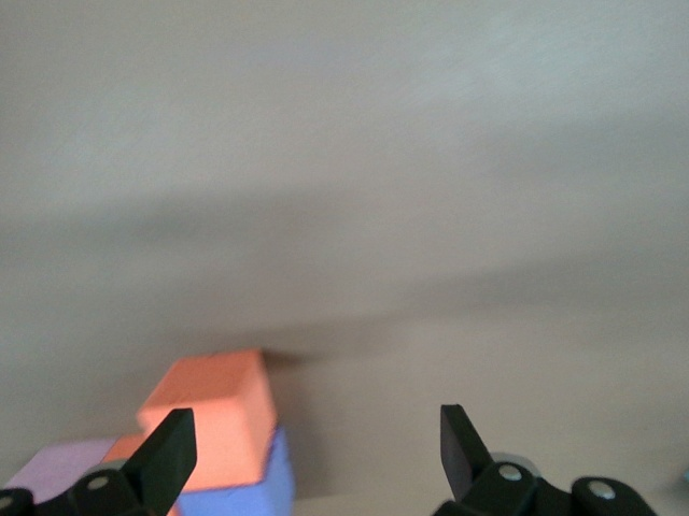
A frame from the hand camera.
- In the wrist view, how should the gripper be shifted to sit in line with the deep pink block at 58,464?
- left: 19.6cm / down: 10.3cm
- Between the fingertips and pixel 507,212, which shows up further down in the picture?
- the fingertips
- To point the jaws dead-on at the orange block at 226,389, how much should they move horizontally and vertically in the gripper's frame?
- left: 6.2cm / down: 3.0cm
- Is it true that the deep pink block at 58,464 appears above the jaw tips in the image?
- no
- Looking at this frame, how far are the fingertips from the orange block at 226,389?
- ~11.1cm
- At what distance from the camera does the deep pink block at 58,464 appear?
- ~29.8cm
